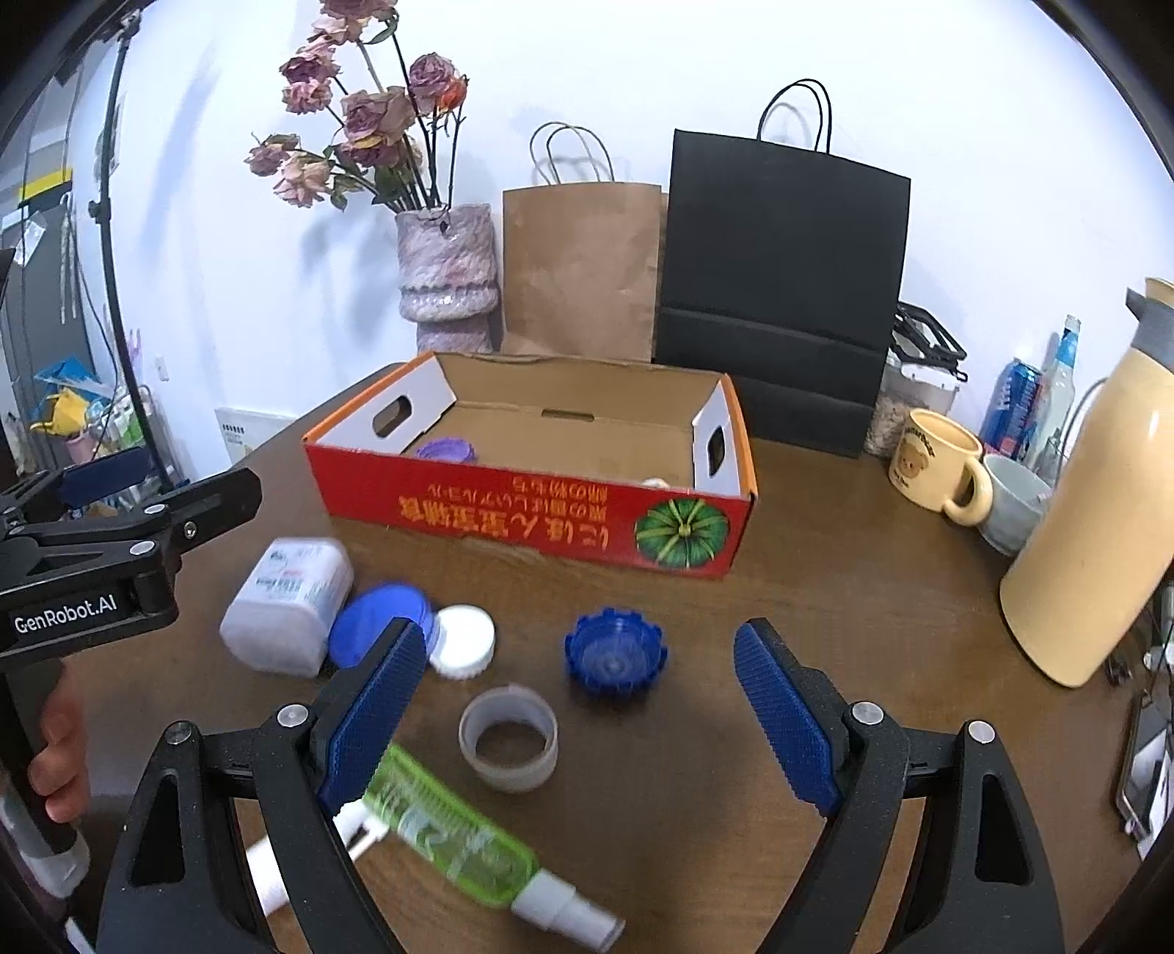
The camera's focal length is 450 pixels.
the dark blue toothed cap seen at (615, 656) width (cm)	5.3
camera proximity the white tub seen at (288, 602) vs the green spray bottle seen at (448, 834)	green spray bottle
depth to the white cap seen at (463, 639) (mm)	227
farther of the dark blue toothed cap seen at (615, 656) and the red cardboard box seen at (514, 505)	red cardboard box
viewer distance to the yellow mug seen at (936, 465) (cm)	33.8
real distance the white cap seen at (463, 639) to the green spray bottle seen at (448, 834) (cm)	11.1
